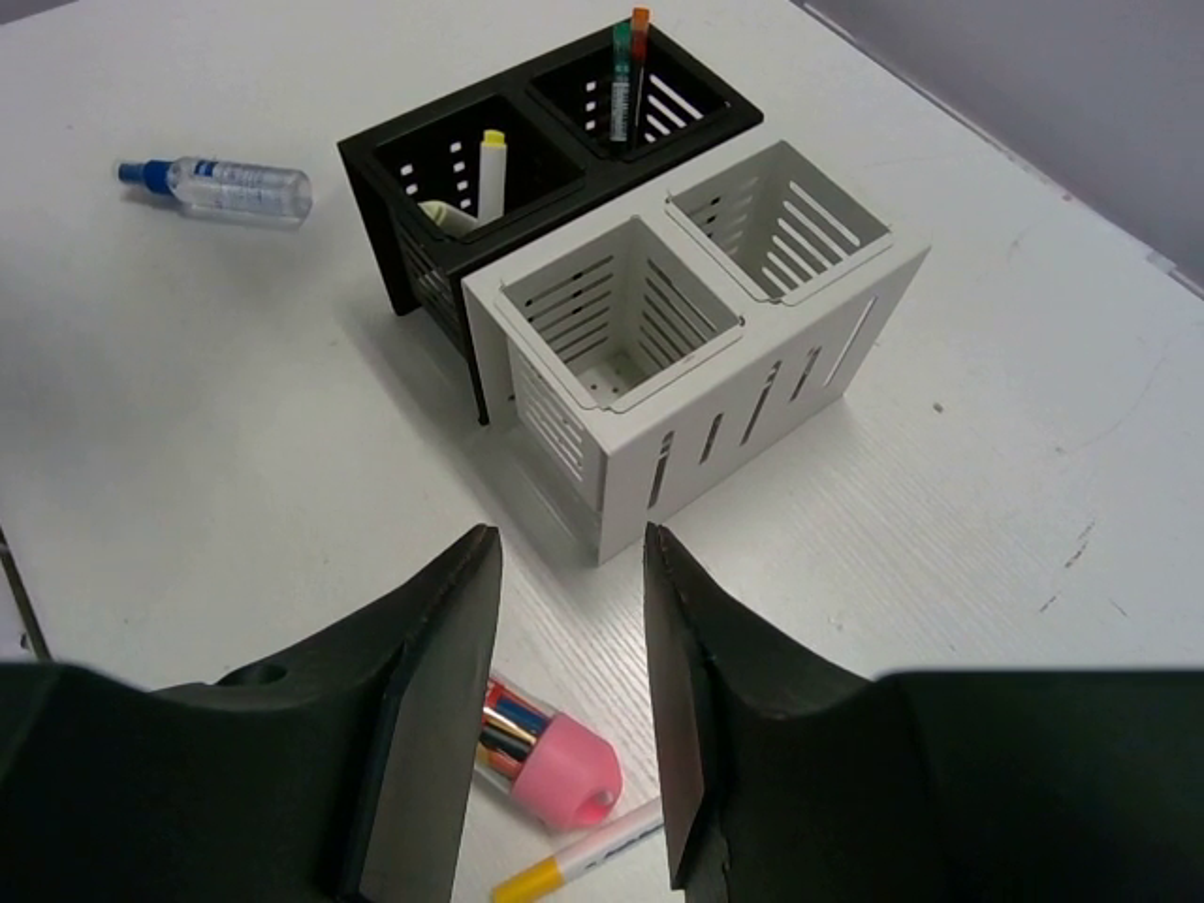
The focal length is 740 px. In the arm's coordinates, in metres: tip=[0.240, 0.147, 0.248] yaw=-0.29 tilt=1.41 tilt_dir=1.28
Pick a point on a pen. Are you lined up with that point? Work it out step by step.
Pen: at (642, 823)
Spot straight below the gripper: (572, 727)
Error right in the picture ≈ 0.033 m
Error up in the picture ≈ -0.035 m
Picture right, in the arm's axes = (cos(yaw), sin(yaw)) = (cos(-0.29), sin(-0.29)) = (0.958, -0.286)
Picture up, in the arm's axes = (-sin(yaw), cos(yaw)) = (0.286, 0.958)
Move = error right × picture right + error up × picture up = 0.033 × (0.958, -0.286) + (-0.035) × (0.286, 0.958) = (0.022, -0.043) m
Goal = tip + move = (0.240, 0.147) + (0.022, -0.043) = (0.262, 0.104) m
Distance to move = √(0.022² + (-0.043)²) = 0.048 m
Lined up (within 0.02 m)? 0.048 ≥ 0.02, so no
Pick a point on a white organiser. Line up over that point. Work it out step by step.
White organiser: at (663, 337)
Spot straight below the gripper: (572, 727)
Error right in the picture ≈ 0.041 m
Error up in the picture ≈ 0.188 m
Picture right, in the arm's axes = (cos(yaw), sin(yaw)) = (cos(-0.29), sin(-0.29)) = (0.958, -0.286)
Picture up, in the arm's axes = (-sin(yaw), cos(yaw)) = (0.286, 0.958)
Move = error right × picture right + error up × picture up = 0.041 × (0.958, -0.286) + 0.188 × (0.286, 0.958) = (0.093, 0.168) m
Goal = tip + move = (0.240, 0.147) + (0.093, 0.168) = (0.333, 0.315) m
Distance to move = √(0.093² + 0.168²) = 0.192 m
Already lined up (within 0.02 m)? 0.192 ≥ 0.02, so no
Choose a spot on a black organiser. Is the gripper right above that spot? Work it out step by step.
Black organiser: at (550, 102)
Spot straight below the gripper: (572, 727)
Error right in the picture ≈ -0.021 m
Error up in the picture ≈ 0.286 m
Picture right, in the arm's axes = (cos(yaw), sin(yaw)) = (cos(-0.29), sin(-0.29)) = (0.958, -0.286)
Picture up, in the arm's axes = (-sin(yaw), cos(yaw)) = (0.286, 0.958)
Move = error right × picture right + error up × picture up = -0.021 × (0.958, -0.286) + 0.286 × (0.286, 0.958) = (0.062, 0.280) m
Goal = tip + move = (0.240, 0.147) + (0.062, 0.280) = (0.302, 0.427) m
Distance to move = √(0.062² + 0.280²) = 0.287 m
Lined up (within 0.02 m)? 0.287 ≥ 0.02, so no
